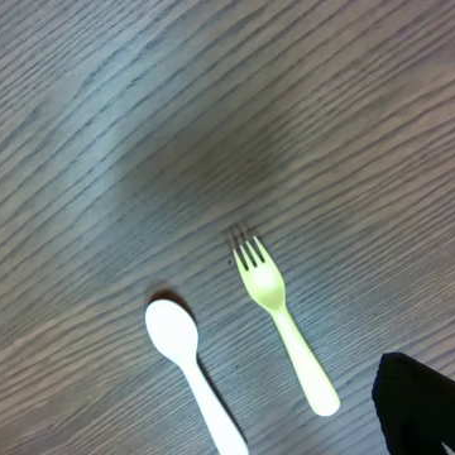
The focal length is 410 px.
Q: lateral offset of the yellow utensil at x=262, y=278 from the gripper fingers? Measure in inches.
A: 2.4 in to the right
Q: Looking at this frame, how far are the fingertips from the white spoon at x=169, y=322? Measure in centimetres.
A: Roughly 20.0 cm
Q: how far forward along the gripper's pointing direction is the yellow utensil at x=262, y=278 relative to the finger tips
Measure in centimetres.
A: Roughly 17.0 cm
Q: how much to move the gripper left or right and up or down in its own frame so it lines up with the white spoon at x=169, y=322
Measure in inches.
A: 0.1 in to the left; 4.4 in down
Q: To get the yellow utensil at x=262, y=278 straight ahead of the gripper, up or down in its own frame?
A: Down
